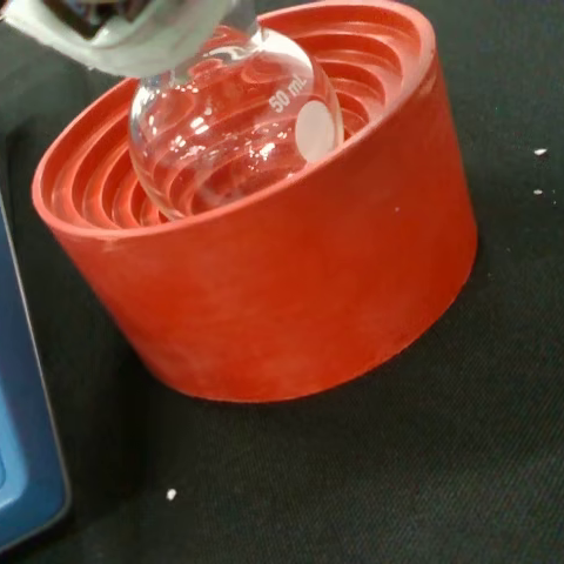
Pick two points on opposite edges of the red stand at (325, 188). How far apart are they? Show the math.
Actual span ≈ 8.2 cm
Edge pixels: (98, 294), (454, 129)
Span in the image = √((454 − 98)² + (294 − 129)²) = 392 px
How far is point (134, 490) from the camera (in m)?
0.148
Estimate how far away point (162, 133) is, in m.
0.151
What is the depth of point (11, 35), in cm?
48.0
